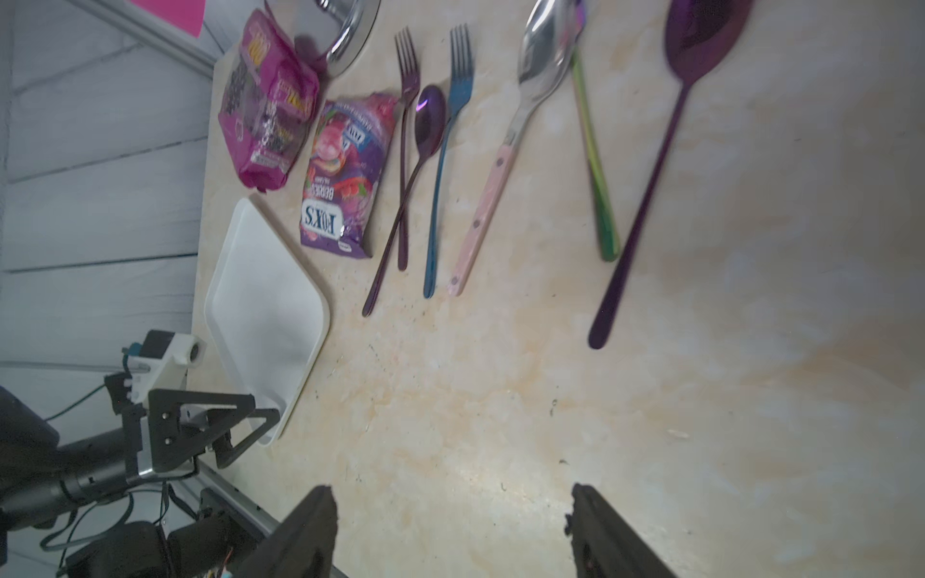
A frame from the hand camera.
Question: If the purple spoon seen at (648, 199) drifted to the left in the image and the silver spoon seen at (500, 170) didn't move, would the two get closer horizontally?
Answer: yes

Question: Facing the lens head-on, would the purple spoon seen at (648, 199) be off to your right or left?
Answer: left

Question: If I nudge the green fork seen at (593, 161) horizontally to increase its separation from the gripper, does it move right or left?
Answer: right

